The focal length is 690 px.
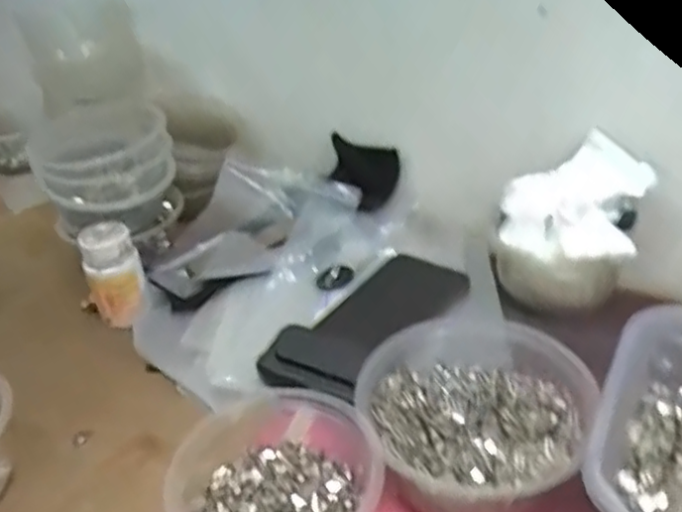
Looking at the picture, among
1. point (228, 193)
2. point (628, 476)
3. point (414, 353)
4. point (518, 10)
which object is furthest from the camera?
point (518, 10)

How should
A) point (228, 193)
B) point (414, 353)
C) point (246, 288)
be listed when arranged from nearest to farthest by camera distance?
point (414, 353)
point (246, 288)
point (228, 193)

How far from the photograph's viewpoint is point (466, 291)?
0.586 meters

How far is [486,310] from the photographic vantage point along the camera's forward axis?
560 mm

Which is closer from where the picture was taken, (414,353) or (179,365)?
(414,353)

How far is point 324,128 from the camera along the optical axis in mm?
683

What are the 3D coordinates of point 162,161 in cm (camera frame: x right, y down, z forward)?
(-16.3, -8.6, 63.3)

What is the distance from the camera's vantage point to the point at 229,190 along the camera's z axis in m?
0.656

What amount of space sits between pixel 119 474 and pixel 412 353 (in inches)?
8.38

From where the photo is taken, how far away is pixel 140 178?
605 millimetres

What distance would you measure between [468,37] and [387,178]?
0.192 m

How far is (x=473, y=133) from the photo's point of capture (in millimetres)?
796

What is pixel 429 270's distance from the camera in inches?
23.31

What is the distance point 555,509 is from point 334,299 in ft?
0.826

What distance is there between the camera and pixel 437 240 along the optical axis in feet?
2.124

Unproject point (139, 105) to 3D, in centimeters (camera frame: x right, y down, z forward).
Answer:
(-21.7, -16.2, 74.6)

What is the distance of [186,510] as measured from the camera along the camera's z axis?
380 millimetres

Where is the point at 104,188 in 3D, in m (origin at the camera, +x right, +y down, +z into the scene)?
(-0.199, -0.057, 0.583)

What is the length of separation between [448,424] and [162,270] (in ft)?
1.066

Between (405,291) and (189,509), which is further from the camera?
(405,291)

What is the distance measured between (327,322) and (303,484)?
167mm

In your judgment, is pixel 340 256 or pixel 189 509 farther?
pixel 340 256

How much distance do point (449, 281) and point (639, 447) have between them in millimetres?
230
